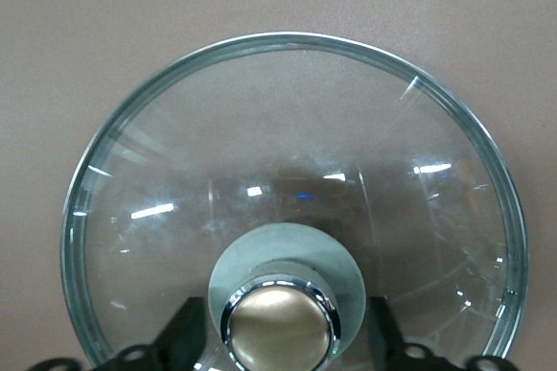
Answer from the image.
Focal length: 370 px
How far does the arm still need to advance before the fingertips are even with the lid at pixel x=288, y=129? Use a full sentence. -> The lid at pixel x=288, y=129 lies ahead of the gripper tips, along the gripper axis, by 0.033m.
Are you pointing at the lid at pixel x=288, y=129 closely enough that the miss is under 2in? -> no
